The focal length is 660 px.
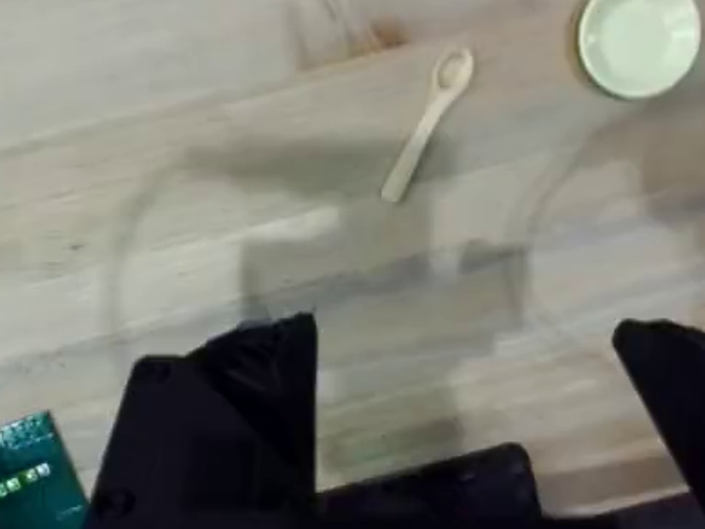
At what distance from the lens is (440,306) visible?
0.466m

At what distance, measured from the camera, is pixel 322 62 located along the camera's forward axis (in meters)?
0.444

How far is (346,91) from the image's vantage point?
1.466ft

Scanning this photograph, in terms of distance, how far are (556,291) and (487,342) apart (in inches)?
2.34

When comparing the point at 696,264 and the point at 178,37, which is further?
the point at 696,264

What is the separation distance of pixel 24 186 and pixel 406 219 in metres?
0.259

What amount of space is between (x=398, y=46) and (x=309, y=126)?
0.258 feet

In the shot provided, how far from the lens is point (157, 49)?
0.435 metres

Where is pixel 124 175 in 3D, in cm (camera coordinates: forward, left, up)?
(44.0, 15.4, 6.0)

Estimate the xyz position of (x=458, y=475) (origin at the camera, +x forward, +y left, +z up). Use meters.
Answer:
(0.470, -0.075, -0.150)

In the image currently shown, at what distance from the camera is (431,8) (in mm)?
446

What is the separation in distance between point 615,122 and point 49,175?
1.256 ft

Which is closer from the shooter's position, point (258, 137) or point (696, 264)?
point (258, 137)

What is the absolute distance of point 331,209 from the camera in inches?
17.84

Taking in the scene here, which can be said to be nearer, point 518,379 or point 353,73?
point 353,73

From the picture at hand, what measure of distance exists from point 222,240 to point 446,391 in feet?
0.623

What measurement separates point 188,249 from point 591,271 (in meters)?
0.280

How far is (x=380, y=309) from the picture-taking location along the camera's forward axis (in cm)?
46.3

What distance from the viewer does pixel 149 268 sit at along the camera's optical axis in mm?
448

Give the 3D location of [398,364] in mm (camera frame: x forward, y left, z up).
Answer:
(468, -33, -71)

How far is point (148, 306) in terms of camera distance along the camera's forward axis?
45.0 cm
